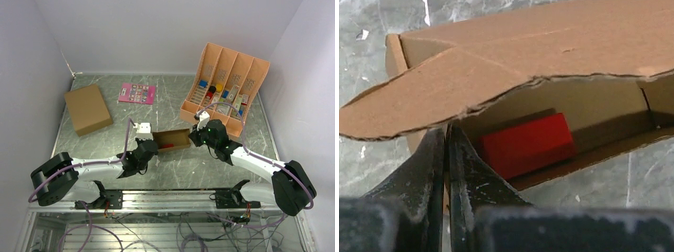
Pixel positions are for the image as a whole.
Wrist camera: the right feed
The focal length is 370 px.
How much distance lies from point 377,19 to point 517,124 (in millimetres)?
115

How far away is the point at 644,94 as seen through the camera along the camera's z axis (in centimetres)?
28.8

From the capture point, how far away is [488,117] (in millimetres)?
241

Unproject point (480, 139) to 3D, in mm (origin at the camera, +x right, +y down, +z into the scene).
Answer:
(-16, 8, 225)

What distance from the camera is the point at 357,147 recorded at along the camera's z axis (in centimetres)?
20.9

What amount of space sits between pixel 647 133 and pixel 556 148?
7.8 cm

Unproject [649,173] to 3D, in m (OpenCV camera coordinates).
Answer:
(0.098, 0.032, 0.277)

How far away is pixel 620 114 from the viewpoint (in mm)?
279

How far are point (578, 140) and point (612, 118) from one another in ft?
0.10

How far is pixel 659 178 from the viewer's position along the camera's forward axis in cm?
27.9

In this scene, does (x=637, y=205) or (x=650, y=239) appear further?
(x=637, y=205)

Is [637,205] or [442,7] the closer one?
[442,7]

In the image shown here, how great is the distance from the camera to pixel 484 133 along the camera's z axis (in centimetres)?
24.0

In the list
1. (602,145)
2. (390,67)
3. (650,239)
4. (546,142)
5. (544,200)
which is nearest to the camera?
(650,239)

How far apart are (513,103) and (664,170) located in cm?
12.0

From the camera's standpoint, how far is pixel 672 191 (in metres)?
0.28

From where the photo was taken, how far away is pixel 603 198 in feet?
0.85

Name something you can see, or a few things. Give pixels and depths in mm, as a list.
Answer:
- red block [529, 144]: 232 mm
